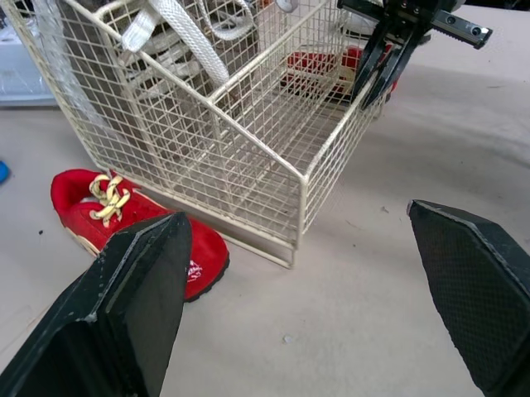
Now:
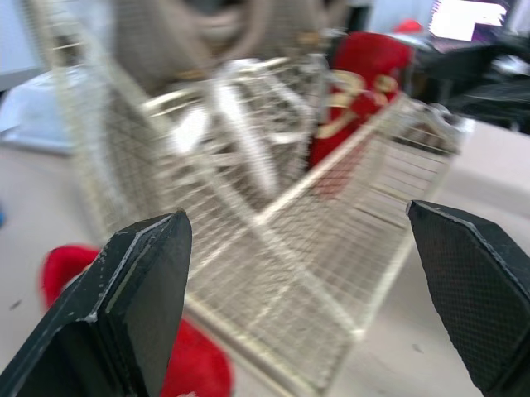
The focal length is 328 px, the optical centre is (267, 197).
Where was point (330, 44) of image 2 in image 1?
out of view
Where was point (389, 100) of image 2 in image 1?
out of view
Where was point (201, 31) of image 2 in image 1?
out of view
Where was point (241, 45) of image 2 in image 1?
out of view
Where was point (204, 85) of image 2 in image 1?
out of view
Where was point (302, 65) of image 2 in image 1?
out of view
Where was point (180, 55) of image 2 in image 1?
out of view
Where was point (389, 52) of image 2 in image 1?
out of view
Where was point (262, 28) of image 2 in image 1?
out of view
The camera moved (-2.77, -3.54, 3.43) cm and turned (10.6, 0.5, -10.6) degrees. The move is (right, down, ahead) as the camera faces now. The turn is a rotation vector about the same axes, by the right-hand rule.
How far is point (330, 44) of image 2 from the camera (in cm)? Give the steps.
Match in image 1: out of view, so can't triangulate
Depth by eye ≈ 29.8 cm
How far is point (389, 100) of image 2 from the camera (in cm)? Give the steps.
Match in image 1: out of view, so can't triangulate
Depth by eye ≈ 29.9 cm
